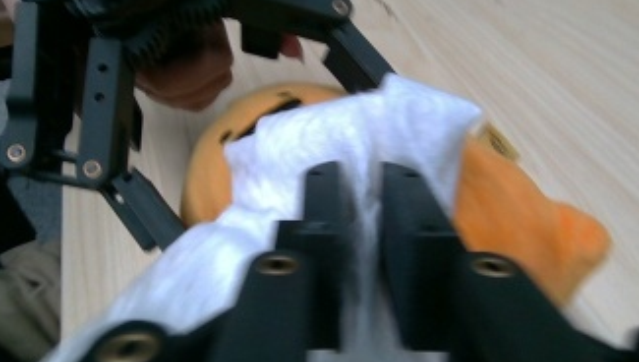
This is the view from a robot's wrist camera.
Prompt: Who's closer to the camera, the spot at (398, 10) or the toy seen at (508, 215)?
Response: The toy seen at (508, 215)

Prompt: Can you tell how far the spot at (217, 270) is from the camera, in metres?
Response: 0.103 metres

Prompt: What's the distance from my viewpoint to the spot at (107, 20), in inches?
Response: 5.4 inches

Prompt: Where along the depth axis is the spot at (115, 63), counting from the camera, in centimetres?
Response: 13.8 centimetres

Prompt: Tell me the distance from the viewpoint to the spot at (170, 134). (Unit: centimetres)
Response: 27.9 centimetres

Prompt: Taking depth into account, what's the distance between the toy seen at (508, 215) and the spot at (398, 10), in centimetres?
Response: 27.1 centimetres

